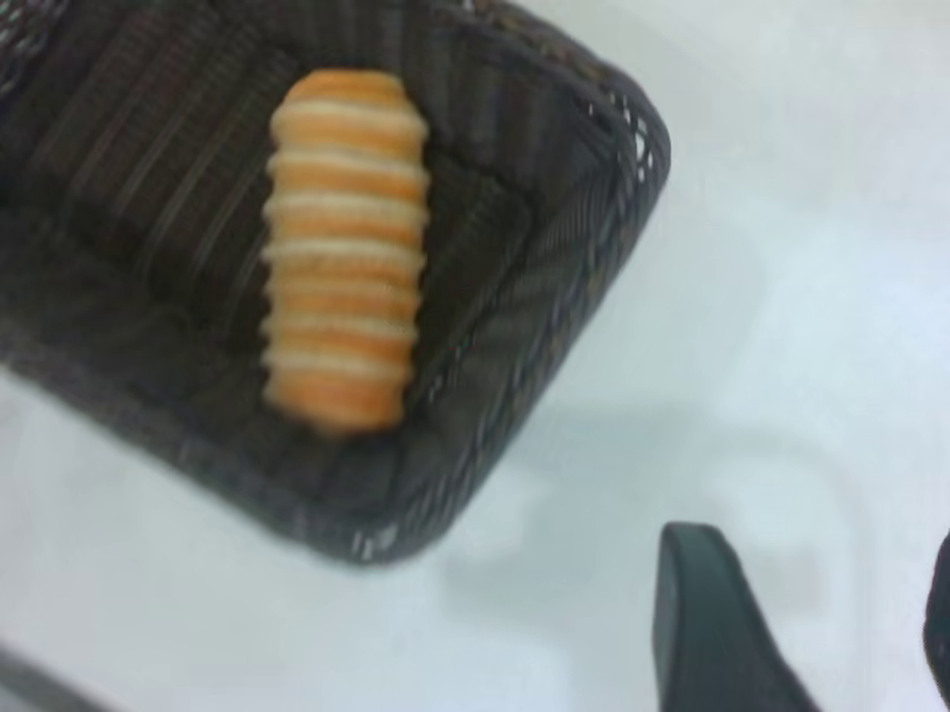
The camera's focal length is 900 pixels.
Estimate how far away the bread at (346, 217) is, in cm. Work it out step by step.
Actual size ≈ 14.4 cm
Edge pixels: (339, 432), (351, 72)
Size in pixels = √((351 − 339)² + (432 − 72)²) = 360 px
Distance = focal length × actual size ÷ size in pixels = 900 × 14.4 ÷ 360 = 36.0 cm
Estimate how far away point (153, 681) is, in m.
0.389
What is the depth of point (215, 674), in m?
0.389
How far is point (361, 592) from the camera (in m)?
0.392
